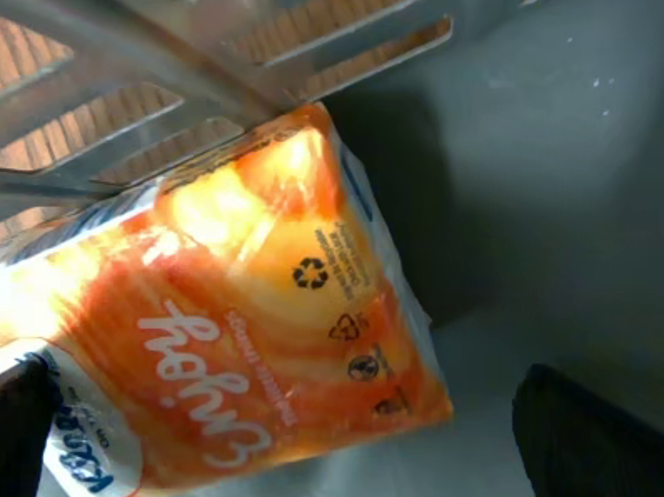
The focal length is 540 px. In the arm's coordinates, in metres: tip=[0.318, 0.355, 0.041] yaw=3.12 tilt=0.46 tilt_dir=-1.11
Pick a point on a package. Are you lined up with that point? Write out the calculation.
Package: at (209, 304)
Spot straight below the gripper: (272, 394)
Error right in the picture ≈ -0.004 m
Error up in the picture ≈ 0.021 m
Picture right, in the arm's axes = (cos(yaw), sin(yaw)) = (cos(3.12), sin(3.12)) = (-1.000, 0.022)
Picture up, in the arm's axes = (-sin(yaw), cos(yaw)) = (-0.022, -1.000)
Move = error right × picture right + error up × picture up = -0.004 × (-1.000, 0.022) + 0.021 × (-0.022, -1.000) = (0.004, -0.021) m
New position = tip + move = (0.318, 0.355) + (0.004, -0.021) = (0.322, 0.334) m
Length of the move = √(0.004² + (-0.021)²) = 0.021 m
Lined up (within 0.02 m)? 0.021 ≥ 0.02, so no
